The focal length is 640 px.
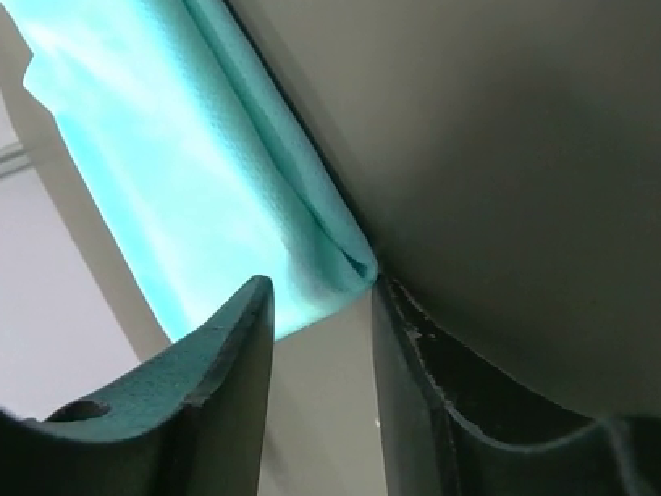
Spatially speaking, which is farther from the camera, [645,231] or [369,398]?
[369,398]

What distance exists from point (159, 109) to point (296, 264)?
0.207 feet

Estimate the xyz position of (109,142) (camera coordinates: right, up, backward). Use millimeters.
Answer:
(-80, 38, -227)

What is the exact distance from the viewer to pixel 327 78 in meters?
0.13

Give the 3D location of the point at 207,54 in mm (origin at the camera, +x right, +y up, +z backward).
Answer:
(-29, 46, -149)

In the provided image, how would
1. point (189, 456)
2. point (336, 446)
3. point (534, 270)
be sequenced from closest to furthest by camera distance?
point (189, 456) < point (534, 270) < point (336, 446)

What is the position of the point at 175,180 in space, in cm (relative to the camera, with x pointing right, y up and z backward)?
(-4.6, 2.0, -18.9)

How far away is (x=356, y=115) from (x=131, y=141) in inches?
4.16

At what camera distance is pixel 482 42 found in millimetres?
93

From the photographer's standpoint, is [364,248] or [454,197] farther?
[364,248]

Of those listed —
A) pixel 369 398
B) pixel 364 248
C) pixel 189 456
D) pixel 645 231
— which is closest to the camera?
pixel 189 456

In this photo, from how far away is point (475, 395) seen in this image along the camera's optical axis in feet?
0.27

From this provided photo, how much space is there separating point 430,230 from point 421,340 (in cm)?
3.2

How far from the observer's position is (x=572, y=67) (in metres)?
0.08

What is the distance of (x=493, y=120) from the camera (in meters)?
0.10

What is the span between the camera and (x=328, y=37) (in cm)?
12.3

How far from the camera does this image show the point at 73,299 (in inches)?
32.29

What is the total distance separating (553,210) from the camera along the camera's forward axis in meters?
0.10

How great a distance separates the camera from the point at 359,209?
0.15 metres

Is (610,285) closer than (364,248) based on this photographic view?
Yes

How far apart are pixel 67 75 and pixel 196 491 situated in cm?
19.6

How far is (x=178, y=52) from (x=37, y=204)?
2.577 feet

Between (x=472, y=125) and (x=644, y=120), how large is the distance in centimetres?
3.1
